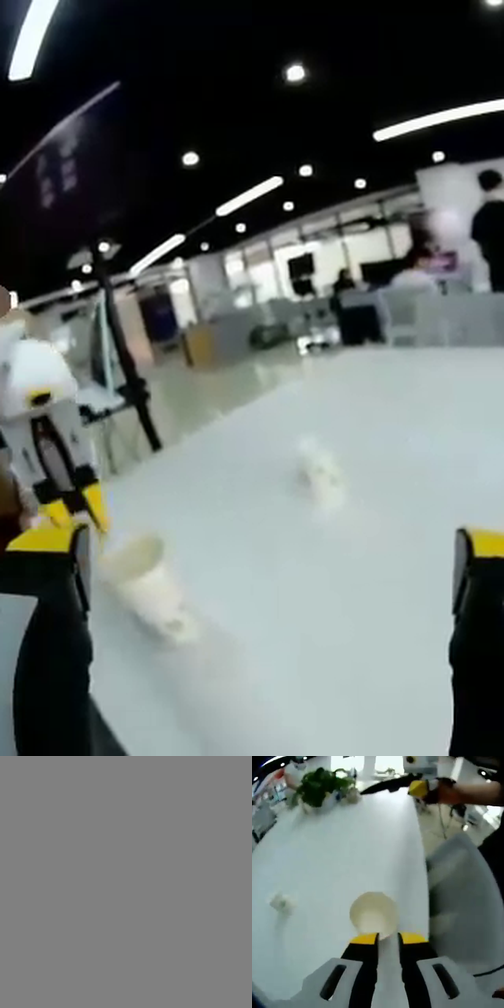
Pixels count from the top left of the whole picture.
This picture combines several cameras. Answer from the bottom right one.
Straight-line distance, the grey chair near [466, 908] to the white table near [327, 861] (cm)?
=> 43.3 cm.
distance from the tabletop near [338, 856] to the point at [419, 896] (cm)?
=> 28.5 cm.
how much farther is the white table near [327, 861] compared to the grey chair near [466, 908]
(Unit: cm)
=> 13.0 cm.
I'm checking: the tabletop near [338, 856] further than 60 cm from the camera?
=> Nope.
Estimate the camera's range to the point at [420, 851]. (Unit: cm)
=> 37.4 cm.
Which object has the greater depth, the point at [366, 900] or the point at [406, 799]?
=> The point at [406, 799].
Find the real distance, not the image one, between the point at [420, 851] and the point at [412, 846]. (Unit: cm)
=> 3.7 cm.
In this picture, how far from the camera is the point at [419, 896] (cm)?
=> 28.6 cm.
